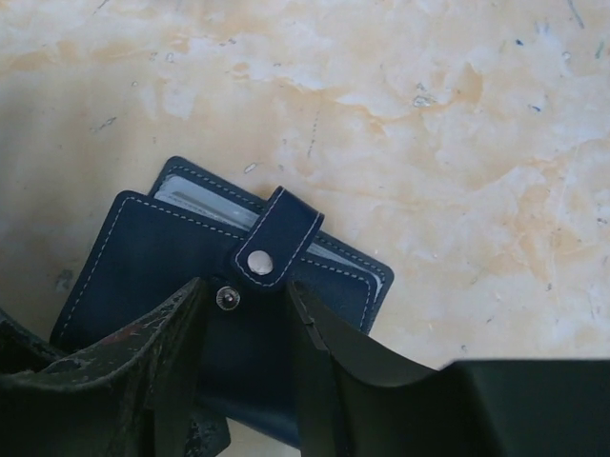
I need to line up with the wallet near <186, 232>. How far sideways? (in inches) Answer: 0.8in to the left
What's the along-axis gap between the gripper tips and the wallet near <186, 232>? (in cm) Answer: roughly 1.8cm
